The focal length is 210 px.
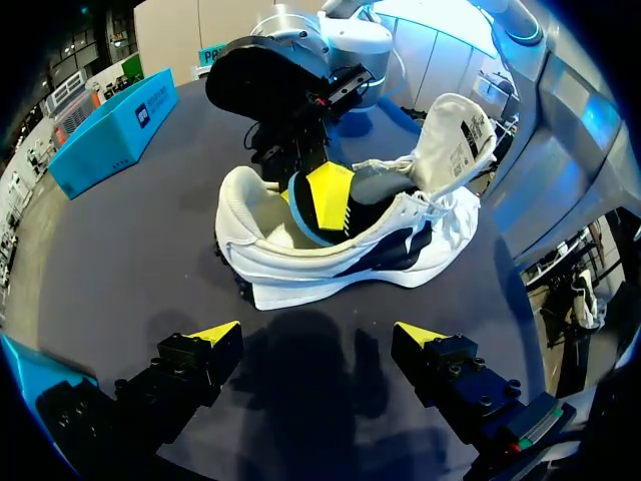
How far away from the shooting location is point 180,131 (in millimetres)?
351

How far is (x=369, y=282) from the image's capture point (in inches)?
8.33

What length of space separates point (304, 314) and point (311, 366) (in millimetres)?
50

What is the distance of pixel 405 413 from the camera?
14.4cm

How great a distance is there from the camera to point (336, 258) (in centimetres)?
13.0

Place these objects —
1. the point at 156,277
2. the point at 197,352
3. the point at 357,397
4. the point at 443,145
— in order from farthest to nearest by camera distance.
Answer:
the point at 156,277, the point at 357,397, the point at 443,145, the point at 197,352

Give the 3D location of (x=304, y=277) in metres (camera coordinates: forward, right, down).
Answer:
(0.146, -0.010, 0.022)

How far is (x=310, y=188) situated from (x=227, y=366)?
0.111 metres

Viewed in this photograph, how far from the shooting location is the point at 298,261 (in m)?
0.130

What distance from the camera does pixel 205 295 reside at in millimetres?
191

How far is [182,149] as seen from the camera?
31.4 centimetres

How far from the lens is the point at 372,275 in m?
0.189

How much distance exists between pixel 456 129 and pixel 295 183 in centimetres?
12.0

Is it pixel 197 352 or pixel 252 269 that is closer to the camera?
pixel 197 352

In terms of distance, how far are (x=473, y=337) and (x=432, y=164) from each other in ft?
0.651

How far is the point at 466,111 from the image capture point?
9.3 cm

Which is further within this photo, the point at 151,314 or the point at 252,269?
the point at 151,314

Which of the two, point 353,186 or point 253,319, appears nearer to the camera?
point 353,186

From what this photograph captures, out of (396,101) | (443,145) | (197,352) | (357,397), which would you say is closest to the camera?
(197,352)

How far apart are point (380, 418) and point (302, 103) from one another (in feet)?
0.910

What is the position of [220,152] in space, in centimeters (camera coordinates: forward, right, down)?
(30.6, -16.6, -15.7)

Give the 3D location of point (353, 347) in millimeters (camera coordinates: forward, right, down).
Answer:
(178, 32, 94)

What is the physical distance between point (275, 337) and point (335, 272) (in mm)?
88
